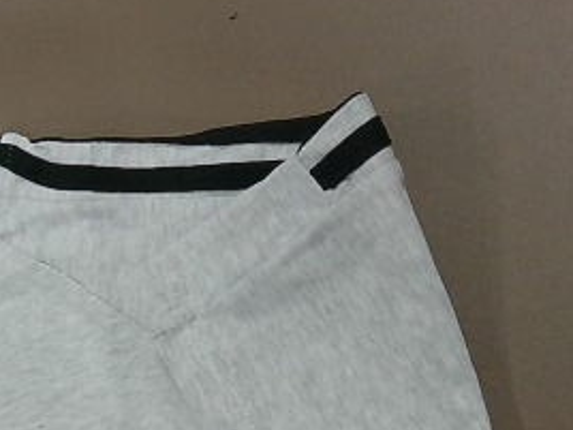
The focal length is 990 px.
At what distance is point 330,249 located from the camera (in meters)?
0.371

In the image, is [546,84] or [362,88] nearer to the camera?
[546,84]

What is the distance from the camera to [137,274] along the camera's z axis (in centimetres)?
41.7

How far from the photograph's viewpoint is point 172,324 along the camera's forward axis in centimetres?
39.9

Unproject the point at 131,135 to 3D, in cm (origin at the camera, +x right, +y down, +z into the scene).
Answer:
(-7.0, -3.6, 44.9)

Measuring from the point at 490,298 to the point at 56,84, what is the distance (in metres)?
0.239

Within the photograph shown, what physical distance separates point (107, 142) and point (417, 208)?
144 mm

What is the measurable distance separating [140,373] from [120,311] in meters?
0.029

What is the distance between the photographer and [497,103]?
1.245 ft

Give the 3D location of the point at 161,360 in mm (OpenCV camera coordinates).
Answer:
(-51, 59, 400)

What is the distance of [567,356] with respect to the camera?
338mm

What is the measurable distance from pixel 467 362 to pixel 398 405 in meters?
0.029

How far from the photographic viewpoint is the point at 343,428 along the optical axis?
1.172 feet

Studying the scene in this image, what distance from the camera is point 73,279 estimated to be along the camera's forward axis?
1.414 feet

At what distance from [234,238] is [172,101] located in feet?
0.277

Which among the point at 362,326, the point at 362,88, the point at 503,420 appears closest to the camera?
the point at 503,420

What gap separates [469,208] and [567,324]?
0.188 ft

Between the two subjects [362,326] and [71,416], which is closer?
[362,326]

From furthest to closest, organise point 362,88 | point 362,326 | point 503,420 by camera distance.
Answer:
point 362,88 → point 362,326 → point 503,420

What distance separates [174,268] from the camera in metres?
0.408

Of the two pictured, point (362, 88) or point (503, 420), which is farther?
point (362, 88)

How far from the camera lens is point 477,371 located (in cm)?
35.0

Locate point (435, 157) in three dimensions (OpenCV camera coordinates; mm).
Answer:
(57, -22, 384)
